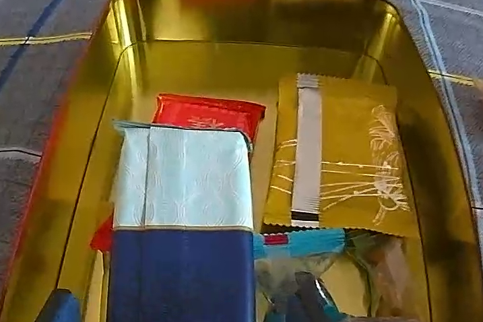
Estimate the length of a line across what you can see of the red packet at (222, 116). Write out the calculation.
Actual span ≈ 5.6 cm
Opposite edges: (156, 104), (259, 123)
Apparent span = sqrt((259 - 156)^2 + (123 - 104)^2) = 105 px
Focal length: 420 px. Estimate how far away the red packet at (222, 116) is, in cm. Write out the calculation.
Distance from the camera = focal length * actual span / apparent span = 420 * 5.6 / 105 = 22.4 cm
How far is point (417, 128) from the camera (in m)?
0.189
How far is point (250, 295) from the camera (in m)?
0.141
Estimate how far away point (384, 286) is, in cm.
15.6
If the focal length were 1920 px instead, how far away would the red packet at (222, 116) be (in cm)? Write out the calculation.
Distance from the camera = focal length * actual span / apparent span = 1920 * 5.6 / 105 = 102.4 cm
